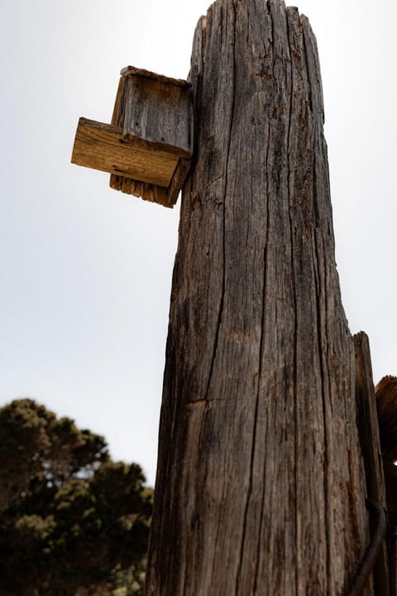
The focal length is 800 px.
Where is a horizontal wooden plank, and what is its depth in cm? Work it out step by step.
Pixel: (120, 154)
Endpoints: (75, 136), (173, 174)
Apparent span = sqrt((173 - 75)^2 + (174 - 136)^2) = 105 px
Real span ≈ 17.0 cm
Depth = focal length * real span / apparent span = 800 * 17.0 / 105 = 129.5 cm
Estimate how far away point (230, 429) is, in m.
1.008
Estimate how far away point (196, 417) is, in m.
1.031
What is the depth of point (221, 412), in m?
1.021
